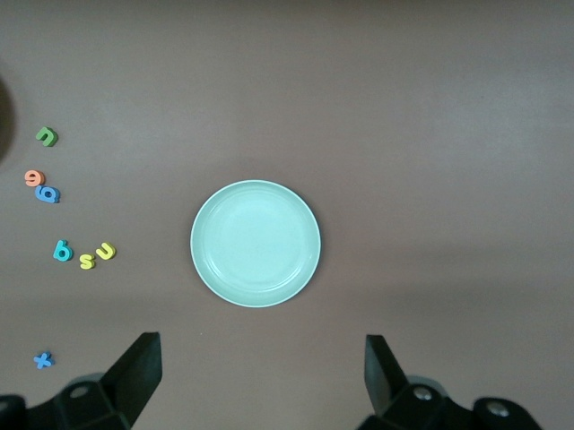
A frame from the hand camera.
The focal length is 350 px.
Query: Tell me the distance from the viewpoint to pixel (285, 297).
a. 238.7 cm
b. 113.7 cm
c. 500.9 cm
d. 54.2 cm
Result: d
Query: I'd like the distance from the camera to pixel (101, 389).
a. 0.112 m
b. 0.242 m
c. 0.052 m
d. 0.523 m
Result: a
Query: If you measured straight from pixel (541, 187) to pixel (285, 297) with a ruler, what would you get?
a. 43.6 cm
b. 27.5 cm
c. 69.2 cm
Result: a
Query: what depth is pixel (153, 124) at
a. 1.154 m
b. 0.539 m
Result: b
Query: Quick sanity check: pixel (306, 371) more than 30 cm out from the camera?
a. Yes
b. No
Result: a
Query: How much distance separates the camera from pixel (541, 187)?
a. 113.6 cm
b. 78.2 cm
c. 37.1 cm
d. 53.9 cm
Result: d
